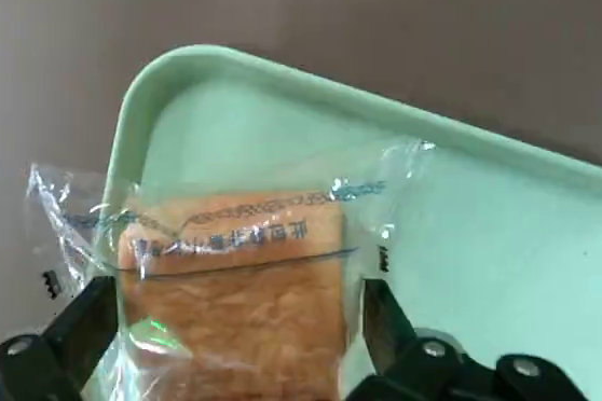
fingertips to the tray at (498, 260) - 9.6 cm
